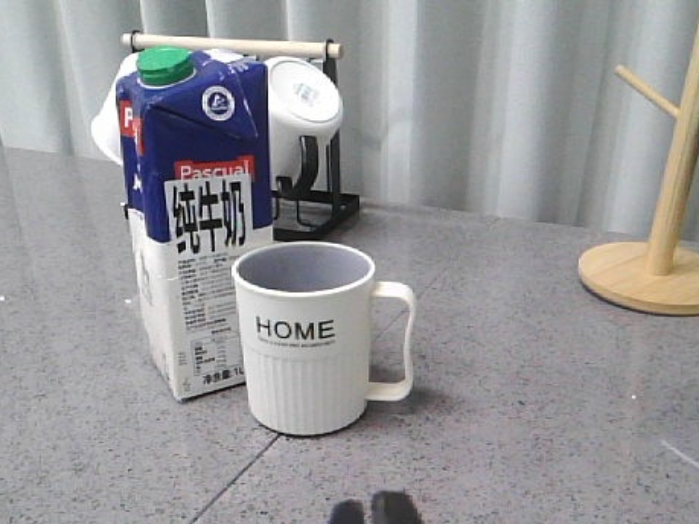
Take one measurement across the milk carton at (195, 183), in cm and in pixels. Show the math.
True size ≈ 20.5 cm
Opposite edges: (189, 52), (205, 391)
Size in pixels = √((205 - 189)² + (391 - 52)²) = 339 px
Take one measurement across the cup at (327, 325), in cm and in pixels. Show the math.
True size ≈ 11.5 cm
Opposite edges: (317, 241), (341, 427)
Size in pixels = √((341 - 317)² + (427 - 241)²) = 188 px
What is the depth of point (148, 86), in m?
0.405
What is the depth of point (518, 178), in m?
0.810
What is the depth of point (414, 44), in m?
0.771
